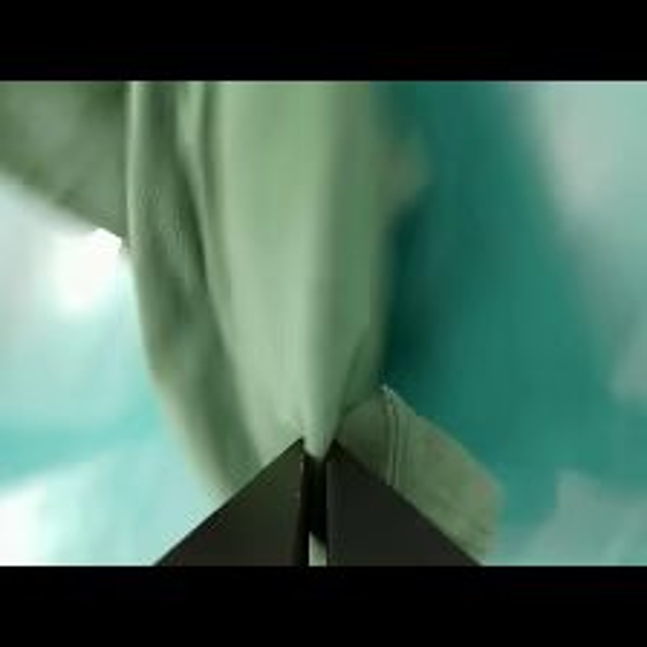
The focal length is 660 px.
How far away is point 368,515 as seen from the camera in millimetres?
126

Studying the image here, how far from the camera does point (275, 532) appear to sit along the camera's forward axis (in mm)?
117

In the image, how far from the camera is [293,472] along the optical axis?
145 mm

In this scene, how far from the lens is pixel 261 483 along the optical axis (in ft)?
0.451

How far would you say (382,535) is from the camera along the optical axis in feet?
0.384

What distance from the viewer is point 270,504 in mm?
128

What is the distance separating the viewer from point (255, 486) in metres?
0.136

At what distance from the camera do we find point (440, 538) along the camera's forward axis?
11.5 cm

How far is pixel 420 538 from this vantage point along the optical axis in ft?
0.372
